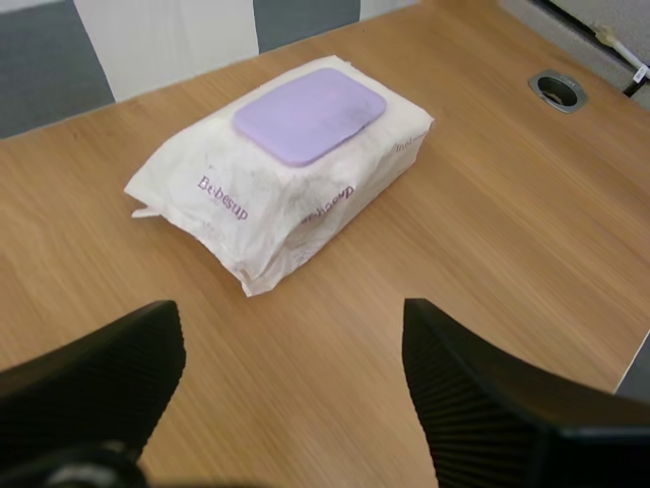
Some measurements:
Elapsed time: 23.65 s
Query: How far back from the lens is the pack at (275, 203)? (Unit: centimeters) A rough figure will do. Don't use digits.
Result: Twenty-five centimetres.
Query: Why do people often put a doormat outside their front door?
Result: So that people can wipe dirt off their shoes before coming inside.
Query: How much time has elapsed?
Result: 23.65 s
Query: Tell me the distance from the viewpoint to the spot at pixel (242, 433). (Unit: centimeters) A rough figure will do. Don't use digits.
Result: Twenty-four centimetres.
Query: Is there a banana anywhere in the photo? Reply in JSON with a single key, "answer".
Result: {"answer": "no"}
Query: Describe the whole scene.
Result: A white soft pack with a purple lid sits on a wood-grain tabletop, with grey and white panels behind it. A small hole with a metallic-looking rim is set into the table at the upper right. Two dark, ridged gripper fingers reach in from the bottom of the view.
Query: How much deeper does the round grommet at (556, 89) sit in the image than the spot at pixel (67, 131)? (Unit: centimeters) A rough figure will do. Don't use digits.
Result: Nineteen centimetres.
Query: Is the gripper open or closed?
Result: Open
